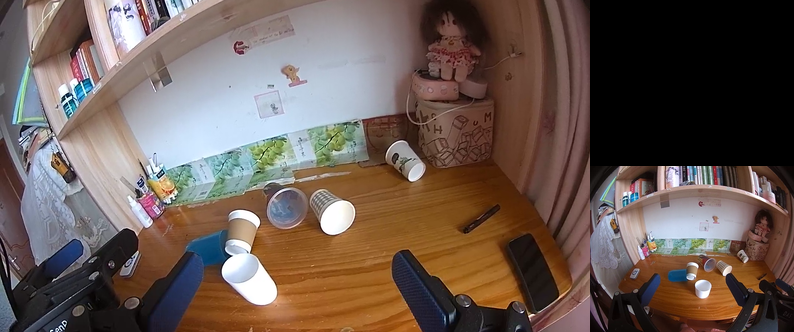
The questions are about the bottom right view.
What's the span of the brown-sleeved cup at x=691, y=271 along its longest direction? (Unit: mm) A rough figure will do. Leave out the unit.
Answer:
104
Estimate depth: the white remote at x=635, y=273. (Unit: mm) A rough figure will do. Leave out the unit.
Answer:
431
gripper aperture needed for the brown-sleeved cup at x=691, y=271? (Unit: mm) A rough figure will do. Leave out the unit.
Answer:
60
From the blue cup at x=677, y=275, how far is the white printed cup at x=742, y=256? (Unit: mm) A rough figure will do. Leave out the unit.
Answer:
478
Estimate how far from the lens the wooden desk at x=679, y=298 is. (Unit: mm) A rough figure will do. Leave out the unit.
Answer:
324
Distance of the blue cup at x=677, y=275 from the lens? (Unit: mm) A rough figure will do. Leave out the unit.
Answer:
390
